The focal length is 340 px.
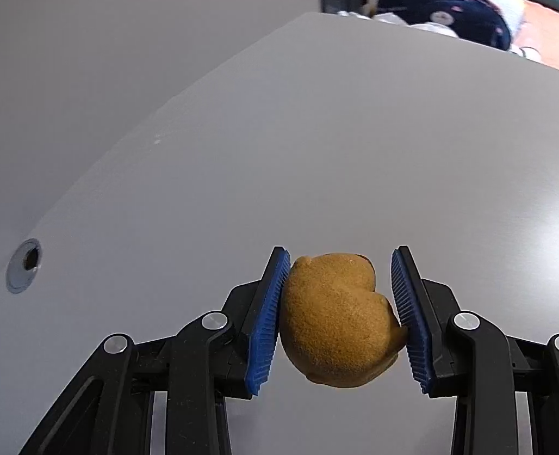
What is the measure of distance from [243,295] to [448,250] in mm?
172

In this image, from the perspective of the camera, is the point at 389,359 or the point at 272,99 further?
the point at 272,99

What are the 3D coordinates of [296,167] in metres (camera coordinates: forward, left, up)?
(0.285, -0.014, 0.051)

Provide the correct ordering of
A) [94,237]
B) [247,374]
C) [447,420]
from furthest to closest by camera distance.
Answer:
1. [94,237]
2. [447,420]
3. [247,374]

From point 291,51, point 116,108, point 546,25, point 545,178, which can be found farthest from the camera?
point 546,25

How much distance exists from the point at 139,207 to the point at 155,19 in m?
0.219

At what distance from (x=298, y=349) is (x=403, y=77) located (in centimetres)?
35.6

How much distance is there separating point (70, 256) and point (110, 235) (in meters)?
0.050

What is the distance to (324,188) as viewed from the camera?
26.7 cm

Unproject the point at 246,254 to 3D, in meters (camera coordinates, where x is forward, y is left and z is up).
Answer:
(0.244, 0.025, -0.020)

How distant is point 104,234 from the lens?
0.924 ft

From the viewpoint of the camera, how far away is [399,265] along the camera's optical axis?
0.341ft

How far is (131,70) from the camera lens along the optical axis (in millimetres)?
332

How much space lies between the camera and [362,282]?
99 millimetres

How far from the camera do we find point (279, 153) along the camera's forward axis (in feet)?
0.984

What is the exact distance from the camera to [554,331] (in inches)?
6.22

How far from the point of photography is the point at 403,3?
54.3 cm

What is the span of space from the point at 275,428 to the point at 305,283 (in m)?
0.126

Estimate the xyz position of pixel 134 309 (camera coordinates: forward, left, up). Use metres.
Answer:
(0.233, 0.111, -0.064)

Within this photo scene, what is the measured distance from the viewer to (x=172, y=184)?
302 mm

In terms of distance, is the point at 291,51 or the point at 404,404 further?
the point at 291,51

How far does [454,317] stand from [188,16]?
42.7 centimetres
